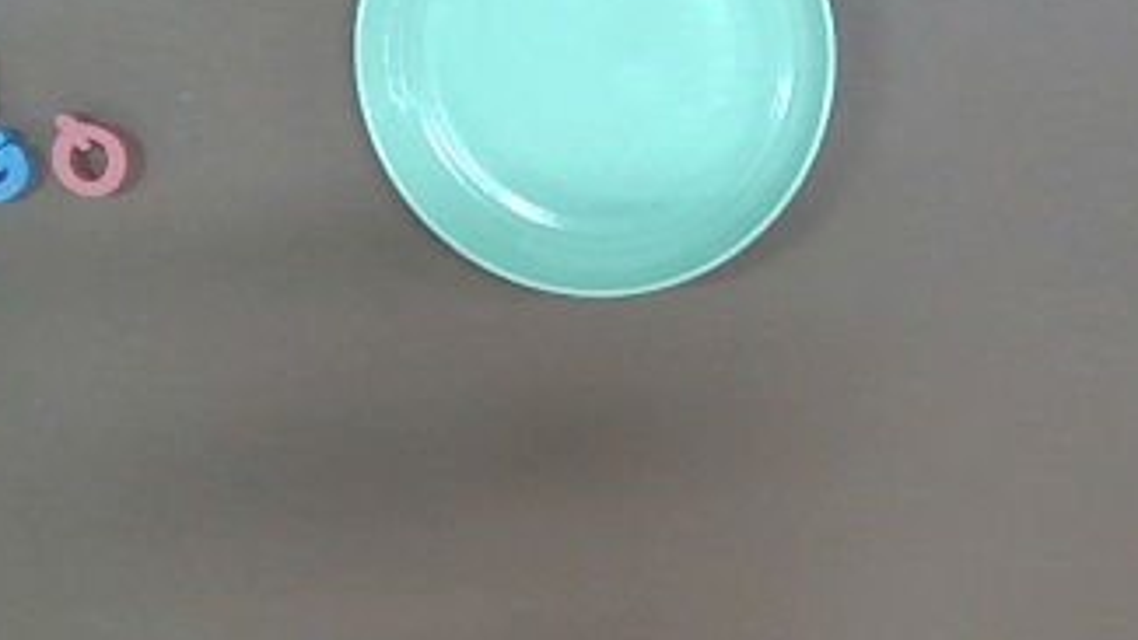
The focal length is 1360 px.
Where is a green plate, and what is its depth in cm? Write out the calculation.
Position in the image: (593, 54)
Edge pixels: (355, 55), (835, 55)
Apparent size = 835 - 355 = 480 px
Real size ≈ 19.8 cm
Depth = focal length * real size / apparent size = 1360 * 19.8 / 480 = 56.1 cm
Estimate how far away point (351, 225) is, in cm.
59.8
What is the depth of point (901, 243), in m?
0.59
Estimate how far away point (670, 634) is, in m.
0.63
